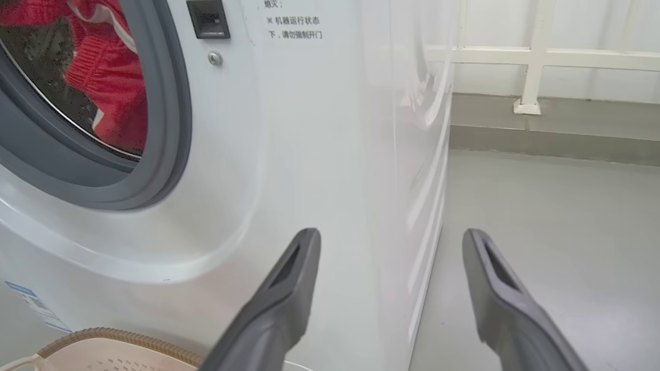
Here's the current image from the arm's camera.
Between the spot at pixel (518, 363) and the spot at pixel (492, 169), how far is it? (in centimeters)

About 87.9 cm.

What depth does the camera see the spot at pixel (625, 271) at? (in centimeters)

Close to 54.4 cm.

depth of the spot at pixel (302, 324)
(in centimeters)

The camera is 8.6 cm from the spot at pixel (302, 324).

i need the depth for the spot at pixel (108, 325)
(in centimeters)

It's roughly 49.3 cm from the lens.

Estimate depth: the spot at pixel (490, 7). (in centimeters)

It's about 82.4 cm away.

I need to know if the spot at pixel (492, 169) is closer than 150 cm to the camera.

yes

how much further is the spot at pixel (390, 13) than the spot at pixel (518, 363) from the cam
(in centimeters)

12.4 cm behind.

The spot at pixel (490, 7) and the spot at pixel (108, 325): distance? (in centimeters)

Estimated: 97.0 cm.

